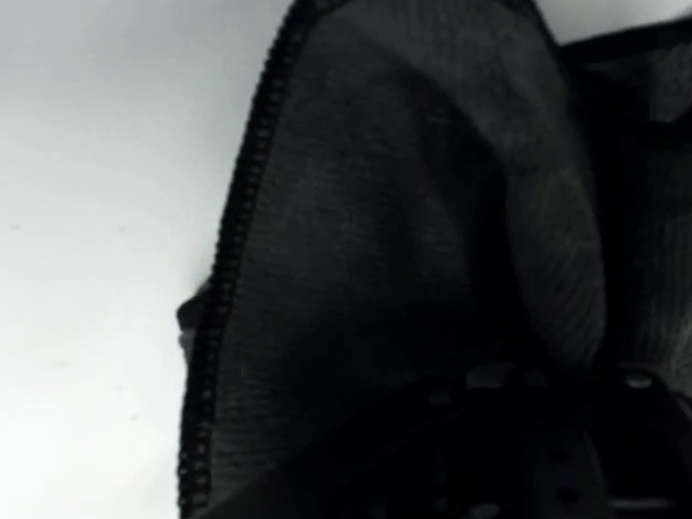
> I want to know how far the dark grey towel located at <363, 201> is from the camera.
13.8 cm
> Work out how far the point at <1, 206> is from the camera's viewpoint.
16.9 cm
> depth of the point at <470, 508>
12.1 cm
> Need depth of the point at <65, 150> from the camera.
16.7 cm
> what is distance of the point at <292, 266> to the camera
13.9 cm
